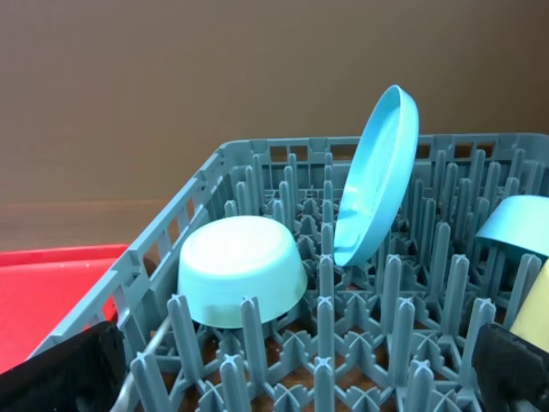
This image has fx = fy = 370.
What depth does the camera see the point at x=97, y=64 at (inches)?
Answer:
I'd say 22.5 inches.
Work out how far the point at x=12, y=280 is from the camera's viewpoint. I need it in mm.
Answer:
Close to 462 millimeters.
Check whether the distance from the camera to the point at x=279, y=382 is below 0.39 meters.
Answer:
yes
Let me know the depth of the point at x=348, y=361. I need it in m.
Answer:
Roughly 0.284 meters from the viewpoint.
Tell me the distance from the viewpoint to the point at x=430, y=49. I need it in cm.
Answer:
Somewhere near 52.3 centimeters.
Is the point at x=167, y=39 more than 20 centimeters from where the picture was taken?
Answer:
yes
